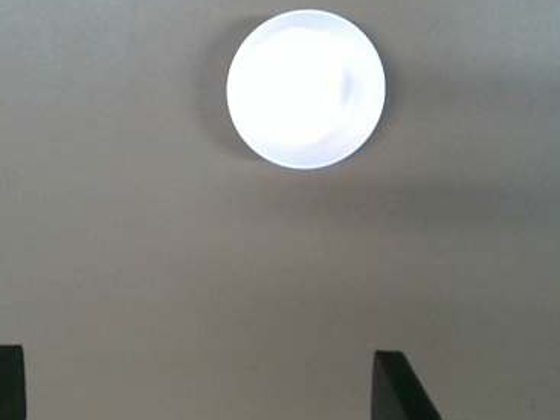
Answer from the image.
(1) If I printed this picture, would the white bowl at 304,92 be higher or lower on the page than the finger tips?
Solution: higher
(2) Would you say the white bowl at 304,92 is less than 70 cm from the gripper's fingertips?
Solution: yes
